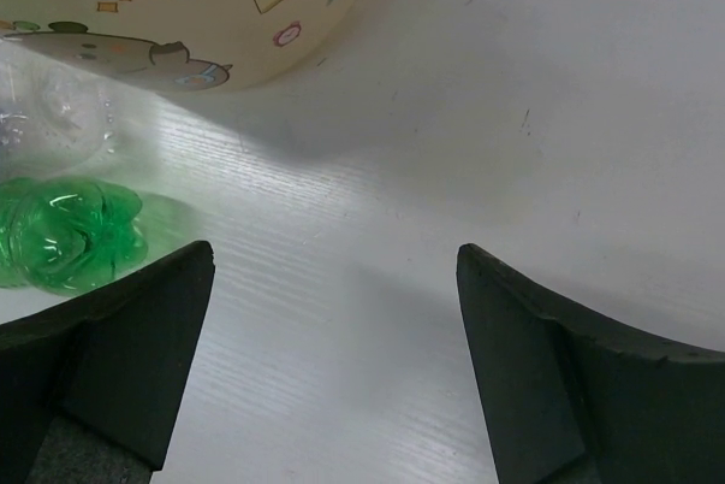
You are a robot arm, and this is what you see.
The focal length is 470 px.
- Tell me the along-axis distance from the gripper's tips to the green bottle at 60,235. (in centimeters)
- 4.5 cm
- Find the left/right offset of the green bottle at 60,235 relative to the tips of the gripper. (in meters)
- left 0.132 m
